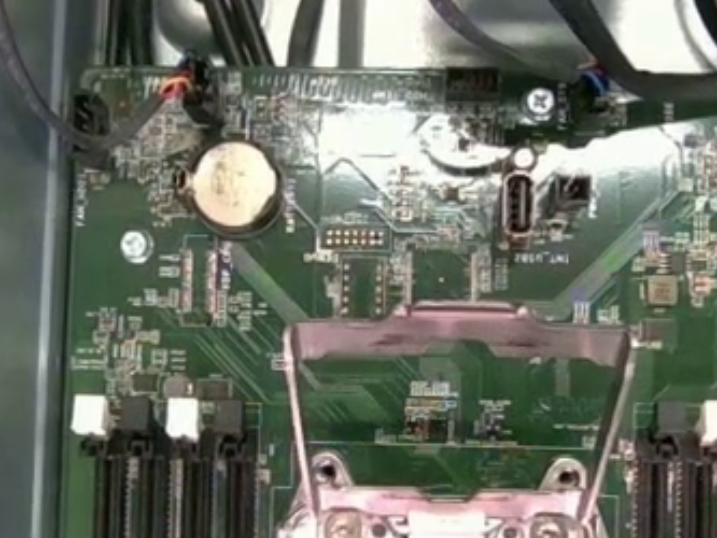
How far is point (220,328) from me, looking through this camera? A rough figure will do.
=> 20 cm
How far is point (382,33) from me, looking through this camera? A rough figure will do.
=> 23 cm
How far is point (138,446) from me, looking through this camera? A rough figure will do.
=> 19 cm
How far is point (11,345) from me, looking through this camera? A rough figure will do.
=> 18 cm
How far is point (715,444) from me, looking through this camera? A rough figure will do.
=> 18 cm
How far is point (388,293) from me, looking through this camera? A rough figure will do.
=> 20 cm
